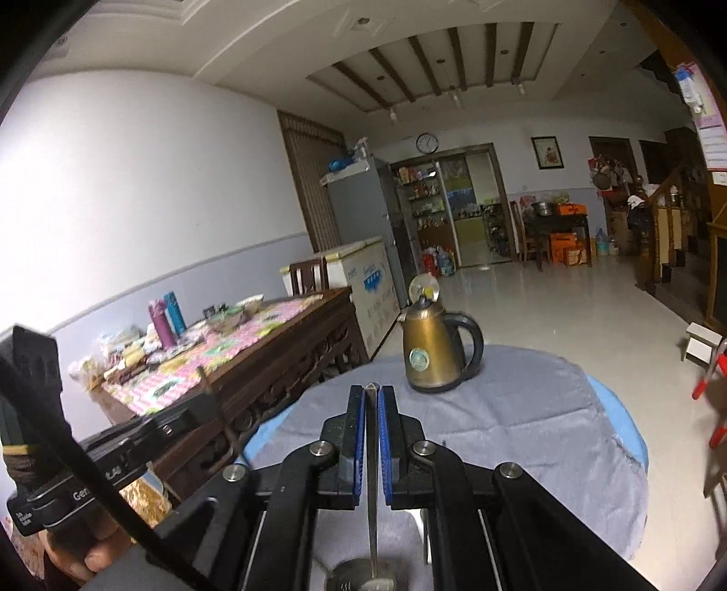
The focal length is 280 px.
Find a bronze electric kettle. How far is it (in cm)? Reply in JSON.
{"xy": [435, 362], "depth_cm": 64.4}
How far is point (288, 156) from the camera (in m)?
2.444
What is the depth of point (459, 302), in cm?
297.8
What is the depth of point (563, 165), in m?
3.188
